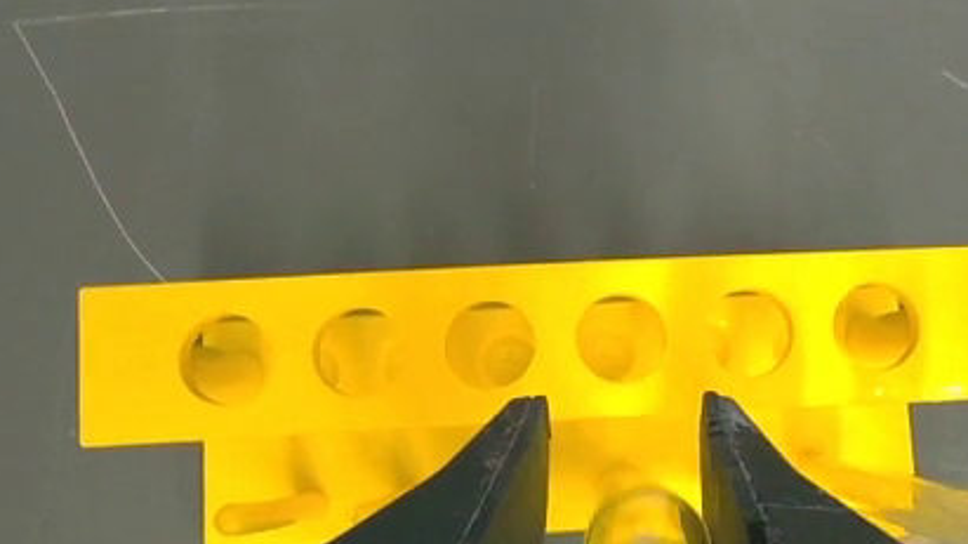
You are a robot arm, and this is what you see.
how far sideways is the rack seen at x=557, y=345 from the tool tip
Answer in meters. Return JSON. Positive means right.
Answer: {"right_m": -0.016}
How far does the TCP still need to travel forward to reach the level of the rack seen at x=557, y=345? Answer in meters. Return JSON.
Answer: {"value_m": 0.055}
